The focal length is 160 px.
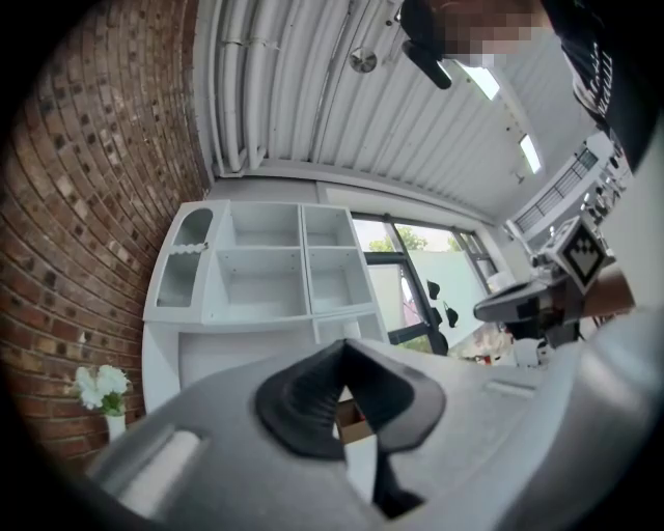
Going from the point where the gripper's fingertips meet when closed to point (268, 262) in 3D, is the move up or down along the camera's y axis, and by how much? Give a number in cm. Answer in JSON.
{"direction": "up", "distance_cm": 5.2}

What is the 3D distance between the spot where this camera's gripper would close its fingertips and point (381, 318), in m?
0.57

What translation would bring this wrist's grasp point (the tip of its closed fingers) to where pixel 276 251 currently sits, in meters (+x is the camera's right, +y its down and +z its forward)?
(-0.279, -0.104, 0.563)

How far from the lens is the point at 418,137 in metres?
1.37

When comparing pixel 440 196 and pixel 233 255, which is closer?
pixel 233 255

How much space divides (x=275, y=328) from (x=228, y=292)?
0.32 m

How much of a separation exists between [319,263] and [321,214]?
30.7cm

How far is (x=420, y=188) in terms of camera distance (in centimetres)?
201.3

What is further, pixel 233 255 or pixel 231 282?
pixel 231 282

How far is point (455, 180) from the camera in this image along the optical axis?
1961mm

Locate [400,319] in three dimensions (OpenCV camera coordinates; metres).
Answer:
(0.609, 0.547, 1.377)

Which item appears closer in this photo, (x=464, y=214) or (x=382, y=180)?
(x=382, y=180)

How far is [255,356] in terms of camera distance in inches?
25.28

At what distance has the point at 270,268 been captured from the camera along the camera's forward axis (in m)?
0.78

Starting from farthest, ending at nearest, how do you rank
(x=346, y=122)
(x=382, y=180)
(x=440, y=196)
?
(x=440, y=196) > (x=382, y=180) > (x=346, y=122)

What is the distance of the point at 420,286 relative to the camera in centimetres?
149.3

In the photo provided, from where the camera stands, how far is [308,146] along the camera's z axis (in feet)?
4.49

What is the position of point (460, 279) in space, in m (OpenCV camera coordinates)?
(1.726, 0.237, 1.855)

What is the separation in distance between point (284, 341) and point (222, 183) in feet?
4.95

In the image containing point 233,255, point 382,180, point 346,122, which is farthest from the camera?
point 382,180

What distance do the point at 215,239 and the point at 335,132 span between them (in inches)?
57.82

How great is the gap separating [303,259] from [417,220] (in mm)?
2189

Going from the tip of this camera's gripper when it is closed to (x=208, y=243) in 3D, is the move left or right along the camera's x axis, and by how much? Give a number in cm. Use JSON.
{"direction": "left", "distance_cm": 56.2}

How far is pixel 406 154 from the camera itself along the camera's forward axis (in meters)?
1.55

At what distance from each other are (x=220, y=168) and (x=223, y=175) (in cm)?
7.5

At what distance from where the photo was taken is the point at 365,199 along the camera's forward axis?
5.724ft

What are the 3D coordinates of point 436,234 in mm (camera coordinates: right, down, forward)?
(1589, -446, 2240)
